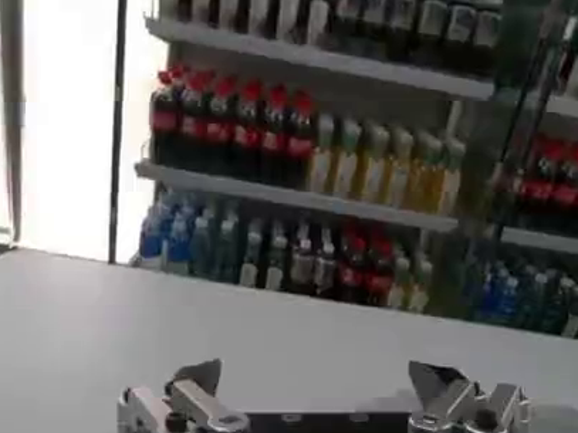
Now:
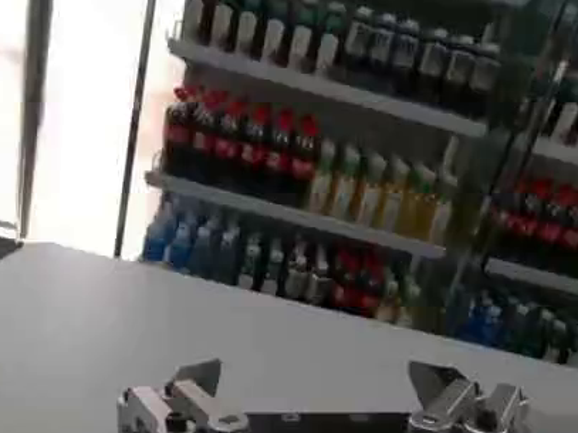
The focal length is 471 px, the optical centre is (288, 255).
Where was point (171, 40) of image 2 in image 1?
[148, 19]
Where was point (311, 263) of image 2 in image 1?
[316, 246]
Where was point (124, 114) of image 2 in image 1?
[106, 107]
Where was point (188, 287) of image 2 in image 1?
[185, 289]
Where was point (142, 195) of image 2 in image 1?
[134, 188]
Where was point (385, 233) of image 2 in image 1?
[392, 209]
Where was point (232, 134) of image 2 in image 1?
[222, 116]
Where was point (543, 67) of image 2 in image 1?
[553, 18]
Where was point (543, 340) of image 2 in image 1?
[564, 309]
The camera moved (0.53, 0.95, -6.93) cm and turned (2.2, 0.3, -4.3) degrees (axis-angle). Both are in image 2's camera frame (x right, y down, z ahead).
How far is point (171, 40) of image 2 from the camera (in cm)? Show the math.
In image 1: (148, 19)
Lens distortion: small
With the camera's turn undone = (148, 19) rotated by (-2.2, -0.3, 4.3) degrees = (165, 31)
Shift in y = 31 - 40 = -9 px, too small to triangulate
Estimated depth ≈ 123.7 cm
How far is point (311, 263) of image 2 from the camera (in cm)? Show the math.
In image 1: (316, 246)
Lens distortion: small
With the camera's turn undone = (316, 246) rotated by (-2.2, -0.3, 4.3) degrees = (313, 266)
Shift in y = 266 - 263 = 3 px, too small to triangulate
Estimated depth ≈ 143.8 cm
